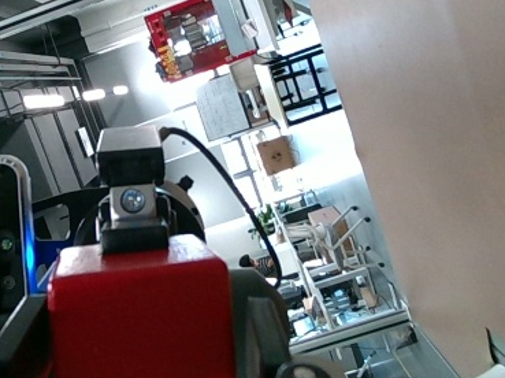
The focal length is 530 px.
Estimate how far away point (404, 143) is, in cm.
109.0
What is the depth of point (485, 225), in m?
0.826
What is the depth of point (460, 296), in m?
1.061
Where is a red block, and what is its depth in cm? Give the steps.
Position in the image: (138, 321)
Edge pixels: (52, 352), (232, 339)
Size in pixels = sqrt((232 - 52)^2 + (352 - 339)^2) = 180 px
Real size ≈ 4.9 cm
Distance = focal length * real size / size in pixels = 530 * 4.9 / 180 = 14.4 cm
